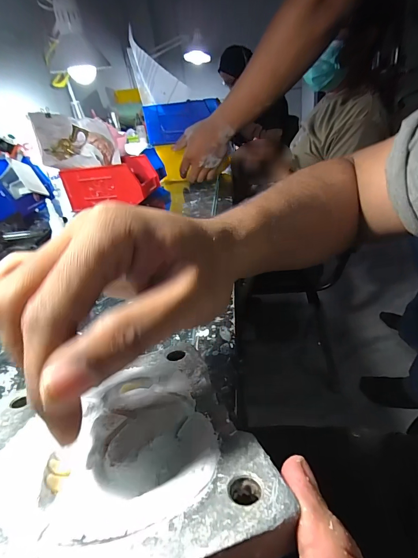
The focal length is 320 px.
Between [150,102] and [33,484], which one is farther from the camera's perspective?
[150,102]

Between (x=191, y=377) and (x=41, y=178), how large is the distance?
0.650 metres

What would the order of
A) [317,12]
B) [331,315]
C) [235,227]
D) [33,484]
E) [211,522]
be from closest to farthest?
[211,522]
[33,484]
[235,227]
[317,12]
[331,315]

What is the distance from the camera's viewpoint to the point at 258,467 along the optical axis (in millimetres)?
121

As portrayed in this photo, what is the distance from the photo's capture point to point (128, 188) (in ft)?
2.055

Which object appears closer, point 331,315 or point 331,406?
point 331,406

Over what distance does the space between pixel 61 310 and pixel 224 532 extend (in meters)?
0.090

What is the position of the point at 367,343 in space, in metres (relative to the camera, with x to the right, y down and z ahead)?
(0.627, 0.257, 1.280)

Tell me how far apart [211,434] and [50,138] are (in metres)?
0.661

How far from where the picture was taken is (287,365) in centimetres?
125.0

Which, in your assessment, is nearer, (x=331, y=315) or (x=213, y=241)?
(x=213, y=241)

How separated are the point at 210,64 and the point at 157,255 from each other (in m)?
2.429

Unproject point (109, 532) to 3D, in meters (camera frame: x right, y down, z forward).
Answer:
(-0.032, 0.081, 0.103)

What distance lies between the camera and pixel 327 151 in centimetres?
82.7

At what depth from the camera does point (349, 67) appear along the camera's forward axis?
81.7cm

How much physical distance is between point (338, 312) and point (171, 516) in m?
1.370

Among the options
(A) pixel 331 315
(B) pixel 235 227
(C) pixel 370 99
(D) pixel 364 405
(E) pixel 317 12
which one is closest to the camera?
(B) pixel 235 227

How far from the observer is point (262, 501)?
10.8 centimetres

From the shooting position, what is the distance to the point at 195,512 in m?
0.108

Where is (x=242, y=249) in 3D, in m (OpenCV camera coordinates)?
(0.020, -0.018, 0.195)

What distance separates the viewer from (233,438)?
0.445 ft

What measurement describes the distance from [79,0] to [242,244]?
1.859 m

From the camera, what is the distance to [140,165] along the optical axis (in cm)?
67.7
